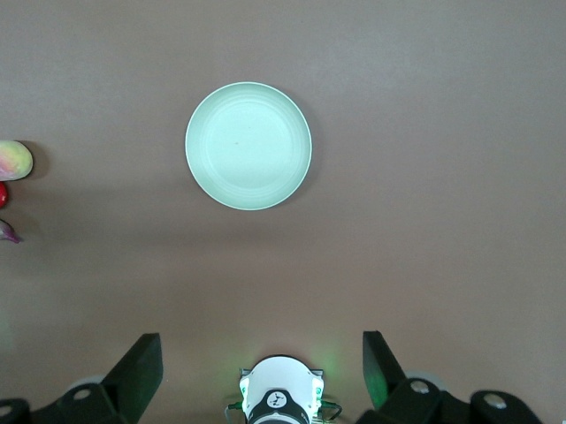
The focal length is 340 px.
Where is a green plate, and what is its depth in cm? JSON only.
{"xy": [248, 147], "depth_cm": 62.3}
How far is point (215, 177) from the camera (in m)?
0.633
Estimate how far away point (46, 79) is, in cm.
60.9
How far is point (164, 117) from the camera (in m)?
0.619
